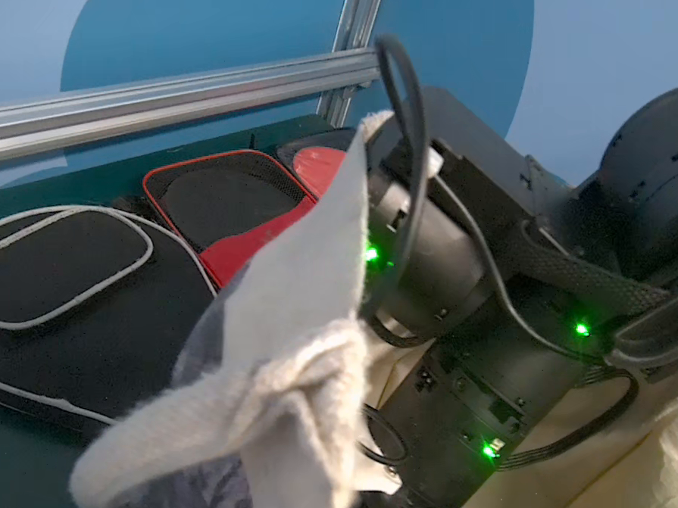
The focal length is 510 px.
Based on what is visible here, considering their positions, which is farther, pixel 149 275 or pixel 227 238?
pixel 227 238

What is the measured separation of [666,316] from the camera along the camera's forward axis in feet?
0.513

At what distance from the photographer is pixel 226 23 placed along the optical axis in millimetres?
610

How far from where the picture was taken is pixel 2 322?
0.337 meters

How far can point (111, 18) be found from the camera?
510 millimetres

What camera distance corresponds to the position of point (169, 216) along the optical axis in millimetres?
474

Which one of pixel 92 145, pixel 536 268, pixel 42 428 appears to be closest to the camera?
pixel 536 268

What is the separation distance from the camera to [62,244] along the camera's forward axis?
0.401 meters

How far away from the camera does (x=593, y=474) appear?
9.54 inches

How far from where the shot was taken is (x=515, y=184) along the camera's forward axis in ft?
0.547

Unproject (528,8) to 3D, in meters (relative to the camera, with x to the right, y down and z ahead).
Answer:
(0.219, -0.257, 0.641)

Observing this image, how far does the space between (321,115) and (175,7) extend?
24.2 cm

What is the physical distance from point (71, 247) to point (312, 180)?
10.58 inches

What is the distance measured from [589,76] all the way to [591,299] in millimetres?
534

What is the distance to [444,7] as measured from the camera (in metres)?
0.700

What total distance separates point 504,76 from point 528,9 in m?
0.069

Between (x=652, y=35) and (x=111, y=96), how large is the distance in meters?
0.549

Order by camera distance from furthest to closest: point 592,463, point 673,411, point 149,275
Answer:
point 149,275 → point 592,463 → point 673,411

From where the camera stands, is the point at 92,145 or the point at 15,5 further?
the point at 92,145

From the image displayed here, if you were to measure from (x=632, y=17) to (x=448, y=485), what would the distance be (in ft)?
1.835

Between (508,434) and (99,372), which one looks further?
(99,372)

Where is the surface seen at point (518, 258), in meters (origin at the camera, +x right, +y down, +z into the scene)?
(0.058, 0.003, 0.166)

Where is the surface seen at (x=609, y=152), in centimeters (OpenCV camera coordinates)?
(9.5, -3.2, 18.7)
